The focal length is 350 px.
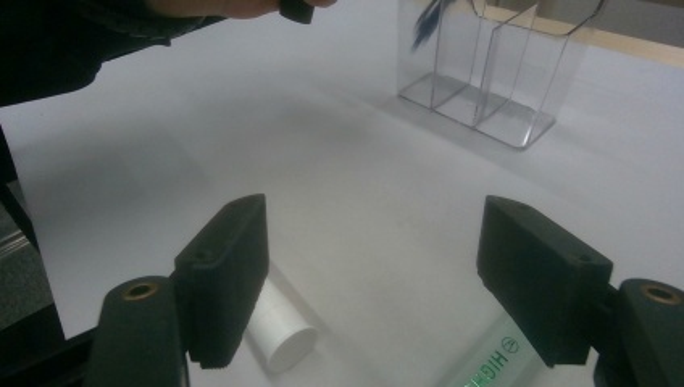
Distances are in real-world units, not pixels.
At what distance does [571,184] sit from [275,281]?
0.204 metres

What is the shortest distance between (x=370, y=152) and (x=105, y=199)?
205mm

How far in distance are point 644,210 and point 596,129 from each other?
83mm

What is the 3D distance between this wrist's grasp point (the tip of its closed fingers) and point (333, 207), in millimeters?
127

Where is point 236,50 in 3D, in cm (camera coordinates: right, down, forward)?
(-12.7, -17.3, 42.4)

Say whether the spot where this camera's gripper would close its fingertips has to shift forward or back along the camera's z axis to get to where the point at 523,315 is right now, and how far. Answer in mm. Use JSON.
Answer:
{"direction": "back", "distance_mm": 30}

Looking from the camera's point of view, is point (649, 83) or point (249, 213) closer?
point (249, 213)

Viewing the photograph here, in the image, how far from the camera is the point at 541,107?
0.232 metres

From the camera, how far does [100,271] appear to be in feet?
0.716

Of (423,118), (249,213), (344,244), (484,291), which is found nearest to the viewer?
(249,213)

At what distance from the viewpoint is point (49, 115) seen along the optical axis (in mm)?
356

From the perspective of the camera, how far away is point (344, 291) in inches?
7.69

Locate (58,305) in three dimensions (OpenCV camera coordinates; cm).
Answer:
(-16.5, 6.6, 20.4)

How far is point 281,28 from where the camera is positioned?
18.15 inches

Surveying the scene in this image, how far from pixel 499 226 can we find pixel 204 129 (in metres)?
0.287

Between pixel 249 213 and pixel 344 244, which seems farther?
pixel 344 244

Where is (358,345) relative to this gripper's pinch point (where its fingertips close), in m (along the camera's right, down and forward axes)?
(0.000, 0.069, 0.062)

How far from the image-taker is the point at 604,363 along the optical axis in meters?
0.065

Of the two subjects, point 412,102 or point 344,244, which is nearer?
point 344,244

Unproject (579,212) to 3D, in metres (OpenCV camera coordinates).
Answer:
(0.149, 0.012, 0.218)

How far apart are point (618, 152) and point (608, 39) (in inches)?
9.90

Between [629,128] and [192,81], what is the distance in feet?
1.333

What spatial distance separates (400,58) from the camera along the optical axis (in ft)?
0.981

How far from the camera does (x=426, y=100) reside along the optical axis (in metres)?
0.303

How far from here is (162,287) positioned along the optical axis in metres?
0.065

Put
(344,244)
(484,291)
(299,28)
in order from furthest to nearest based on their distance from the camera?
(299,28)
(344,244)
(484,291)

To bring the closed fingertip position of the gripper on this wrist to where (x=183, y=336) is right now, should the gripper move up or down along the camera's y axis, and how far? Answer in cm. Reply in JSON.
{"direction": "down", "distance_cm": 2.1}
